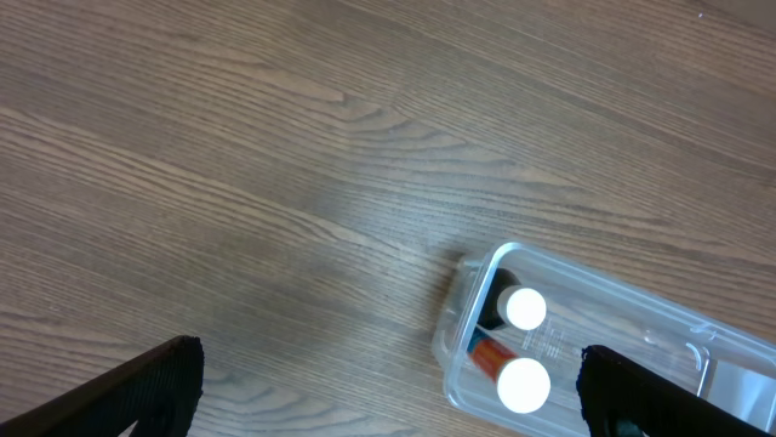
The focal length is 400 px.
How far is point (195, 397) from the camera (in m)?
0.094
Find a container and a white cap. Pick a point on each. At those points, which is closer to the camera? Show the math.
Container: pixel (715, 359), depth ≈ 41.9 cm
White cap: pixel (524, 376), depth ≈ 25.0 cm
Comparison: 25.0 < 41.9
Closer: white cap
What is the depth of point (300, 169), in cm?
37.4
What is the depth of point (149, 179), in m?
0.356
